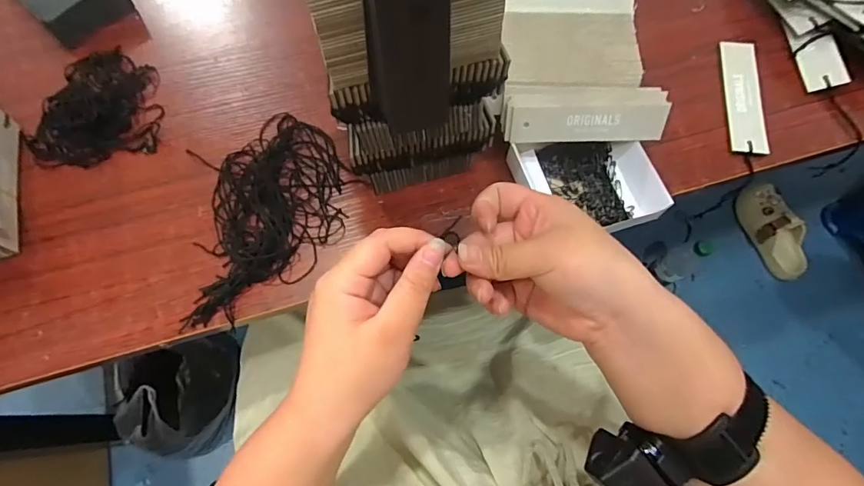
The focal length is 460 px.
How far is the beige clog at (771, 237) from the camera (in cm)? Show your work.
Opposite edges: (748, 185), (803, 274)
Physical size: about 25.7 cm
Size in the image = sqrt((803 - 748)^2 + (274 - 185)^2) = 105 px
Depth = focal length * physical size / size in the image = 460 * 25.7 / 105 = 112.6 cm
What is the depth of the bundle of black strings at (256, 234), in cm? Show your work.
Opposite edges: (323, 130), (182, 330)
Physical size: about 20.3 cm
Size in the image = sqrt((323 - 182)^2 + (330 - 130)^2) = 245 px
Depth = focal length * physical size / size in the image = 460 * 20.3 / 245 = 38.1 cm
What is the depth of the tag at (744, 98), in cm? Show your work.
Opposite edges: (735, 42), (751, 153)
Physical size: about 10.6 cm
Size in the image = sqrt((751 - 735)^2 + (153 - 42)^2) = 112 px
Depth = focal length * physical size / size in the image = 460 * 10.6 / 112 = 43.5 cm
